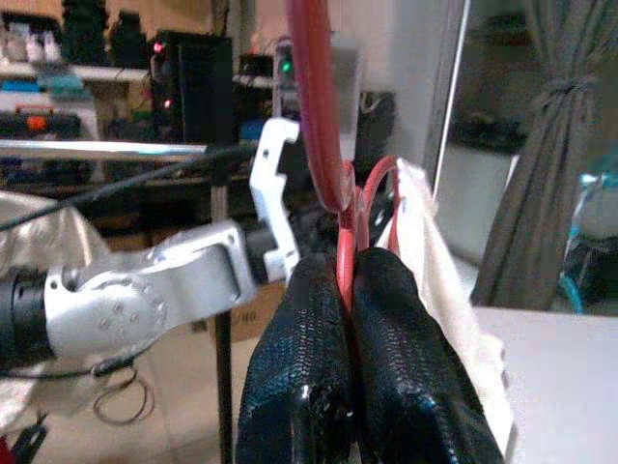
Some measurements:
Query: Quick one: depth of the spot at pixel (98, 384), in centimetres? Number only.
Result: 73.6
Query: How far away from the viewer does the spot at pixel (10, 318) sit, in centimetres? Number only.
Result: 22.5
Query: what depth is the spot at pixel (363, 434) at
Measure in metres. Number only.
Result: 0.062
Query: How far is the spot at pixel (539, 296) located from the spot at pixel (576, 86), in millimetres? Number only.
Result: 600
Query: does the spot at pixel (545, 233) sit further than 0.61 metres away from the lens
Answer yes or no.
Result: yes
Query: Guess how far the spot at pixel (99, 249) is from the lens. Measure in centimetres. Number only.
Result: 75.6
